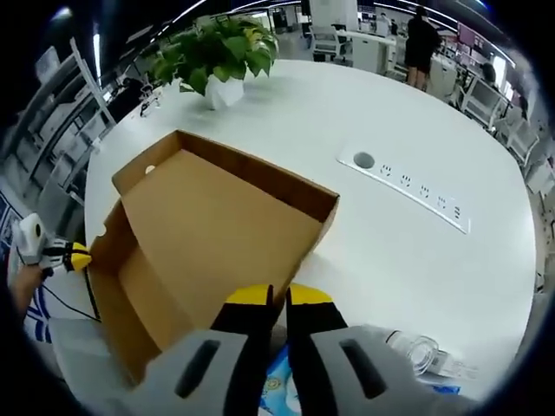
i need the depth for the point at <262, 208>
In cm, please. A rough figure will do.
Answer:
19 centimeters
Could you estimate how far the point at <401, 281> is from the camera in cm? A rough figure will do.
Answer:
19 centimeters
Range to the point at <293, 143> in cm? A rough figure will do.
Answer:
35 centimeters
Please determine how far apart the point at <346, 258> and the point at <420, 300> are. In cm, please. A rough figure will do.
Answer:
13 centimeters
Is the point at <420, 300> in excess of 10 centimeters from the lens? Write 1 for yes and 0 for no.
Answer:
1
